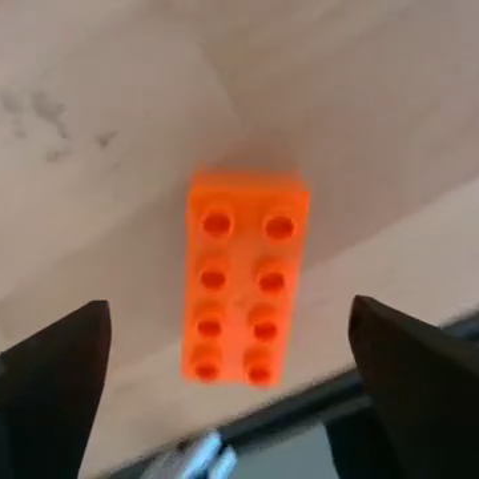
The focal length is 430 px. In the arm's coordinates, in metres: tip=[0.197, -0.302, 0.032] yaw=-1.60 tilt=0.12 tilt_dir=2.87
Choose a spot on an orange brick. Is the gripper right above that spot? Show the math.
Orange brick: at (248, 293)
Where the gripper would land: (223, 263)
Gap right in the picture ≈ 0.008 m
Gap up in the picture ≈ -0.011 m
Picture right, in the arm's axes = (cos(yaw), sin(yaw)) = (cos(-1.60), sin(-1.60)) = (-0.029, -1.000)
Picture up, in the arm's axes = (-sin(yaw), cos(yaw)) = (1.000, -0.029)
Move = gap right · picture right + gap up · picture up = 0.008 · (-0.029, -1.000) + (-0.011) · (1.000, -0.029) = (-0.011, -0.008) m
New position = tip + move = (0.197, -0.302) + (-0.011, -0.008) = (0.186, -0.310) m
Distance to move = √((-0.011)² + (-0.008)²) = 0.014 m
Lined up (within 0.02 m)? 0.014 < 0.02, so yes
